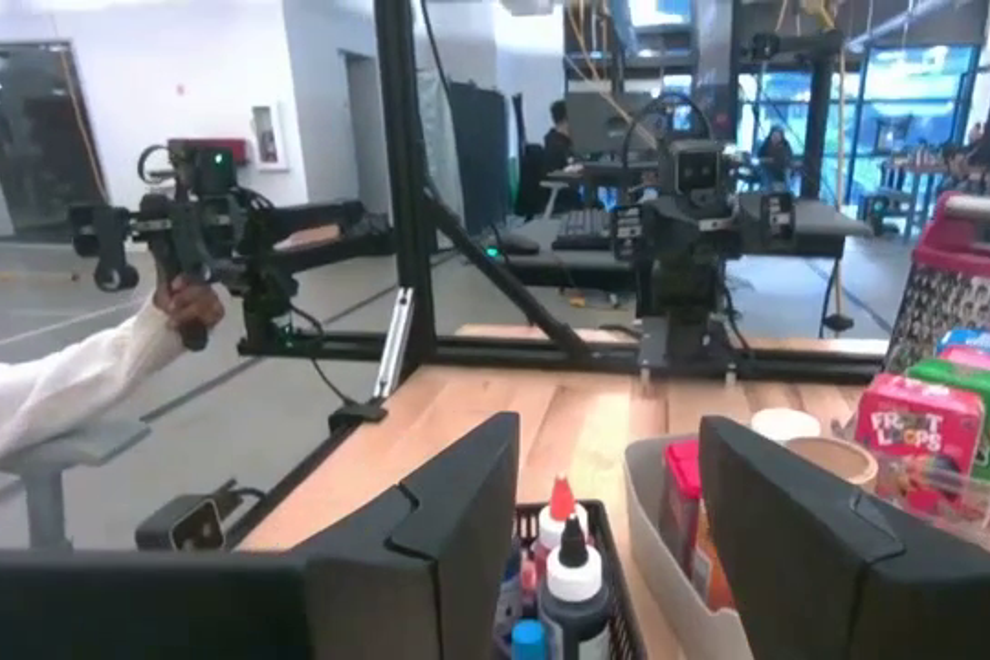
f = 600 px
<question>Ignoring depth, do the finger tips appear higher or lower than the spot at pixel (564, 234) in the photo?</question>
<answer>Lower.</answer>
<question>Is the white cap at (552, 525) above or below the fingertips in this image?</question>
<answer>Below.</answer>
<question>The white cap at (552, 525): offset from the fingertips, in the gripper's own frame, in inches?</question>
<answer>0.7 inches left / 6.1 inches down / 6.6 inches forward.</answer>
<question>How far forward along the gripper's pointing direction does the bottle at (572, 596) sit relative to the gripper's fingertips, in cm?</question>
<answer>12.7 centimeters.</answer>
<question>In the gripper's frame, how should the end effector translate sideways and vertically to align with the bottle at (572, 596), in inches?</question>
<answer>0.3 inches left / 6.4 inches down.</answer>
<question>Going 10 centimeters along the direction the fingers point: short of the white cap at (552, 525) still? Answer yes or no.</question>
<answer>Yes.</answer>
